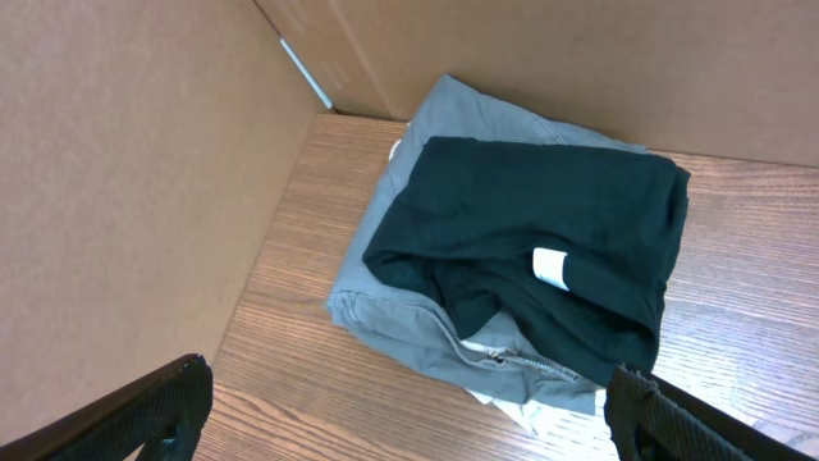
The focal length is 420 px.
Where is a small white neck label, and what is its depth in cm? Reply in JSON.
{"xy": [547, 258], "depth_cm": 32.8}
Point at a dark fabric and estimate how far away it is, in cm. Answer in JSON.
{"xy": [499, 199], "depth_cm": 35.4}
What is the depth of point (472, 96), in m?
0.410
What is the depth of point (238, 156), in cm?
47.4
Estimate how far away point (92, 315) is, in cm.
36.4
